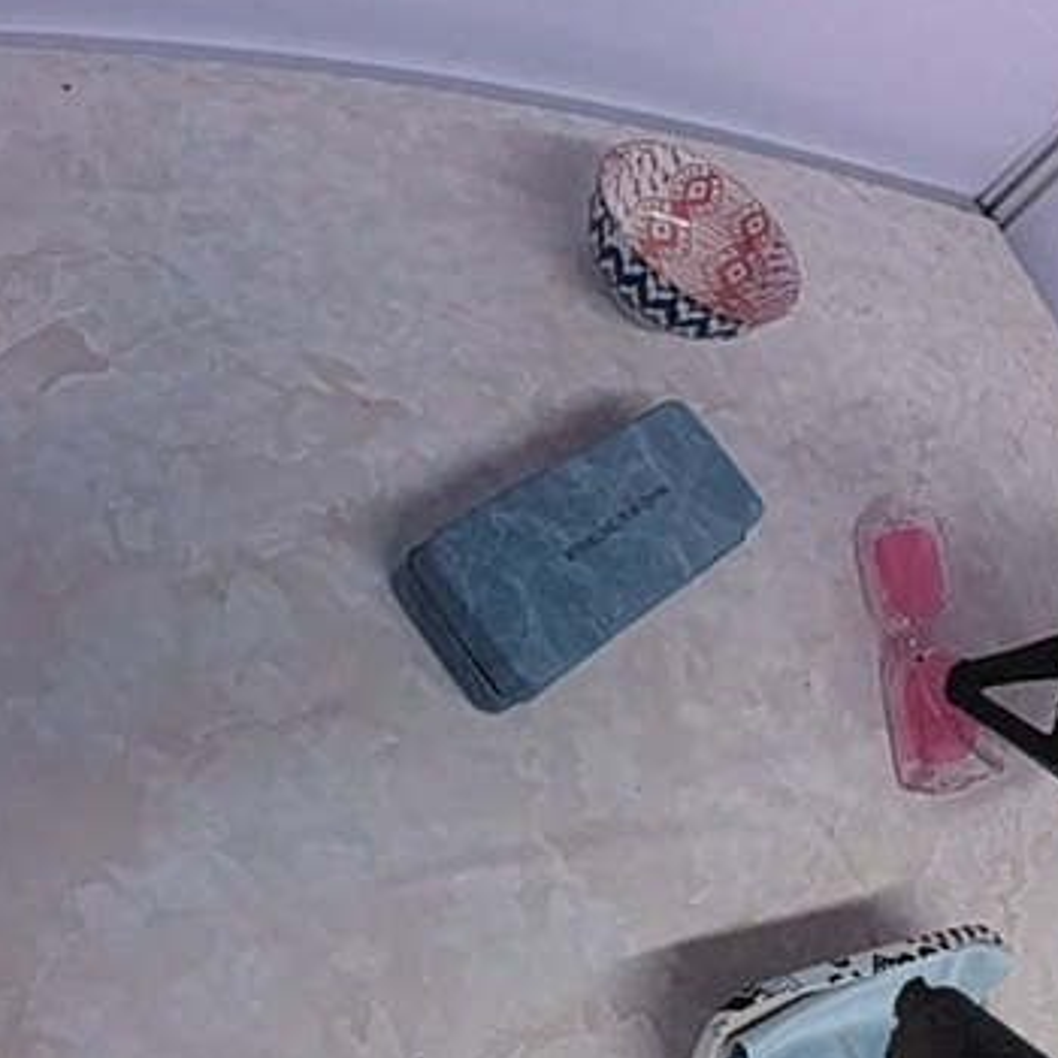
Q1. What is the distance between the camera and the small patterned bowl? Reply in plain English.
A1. The range from the camera to the small patterned bowl is 545 mm.

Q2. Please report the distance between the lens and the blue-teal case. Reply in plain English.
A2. By my estimate, the blue-teal case is 373 mm from the camera.

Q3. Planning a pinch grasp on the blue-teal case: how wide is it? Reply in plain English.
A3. The real-world width of the blue-teal case is close to 65 mm.

